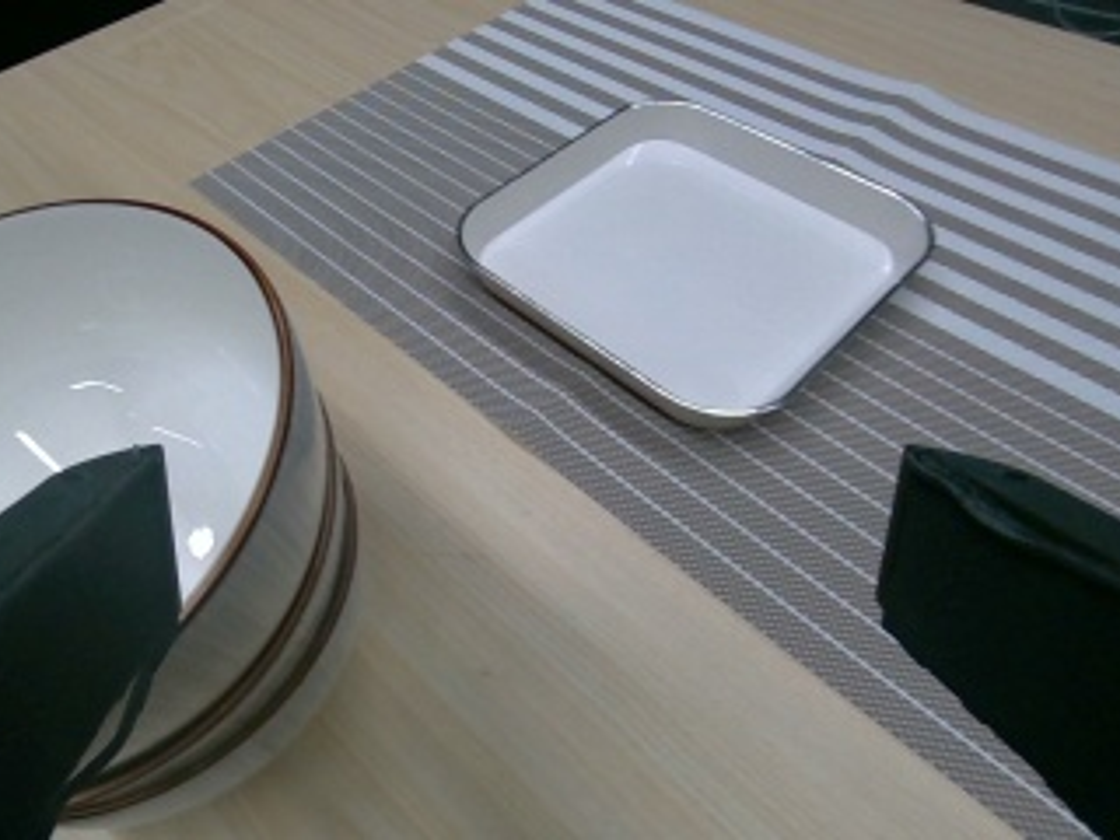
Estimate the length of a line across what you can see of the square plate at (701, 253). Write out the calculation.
True size ≈ 14.7 cm
Edge pixels: (560, 147), (835, 341)
Apparent size = √((835 − 560)² + (341 − 147)²) = 337 px
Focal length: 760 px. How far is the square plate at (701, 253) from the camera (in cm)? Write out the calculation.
Distance from the camera = focal length × true size ÷ apparent size = 760 × 14.7 ÷ 337 = 33.2 cm
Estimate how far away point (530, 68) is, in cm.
42.4
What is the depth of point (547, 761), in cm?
21.0
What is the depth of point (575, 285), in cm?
31.7
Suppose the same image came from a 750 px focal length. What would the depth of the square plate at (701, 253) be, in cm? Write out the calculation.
Distance from the camera = focal length × true size ÷ apparent size = 750 × 14.7 ÷ 337 = 32.7 cm
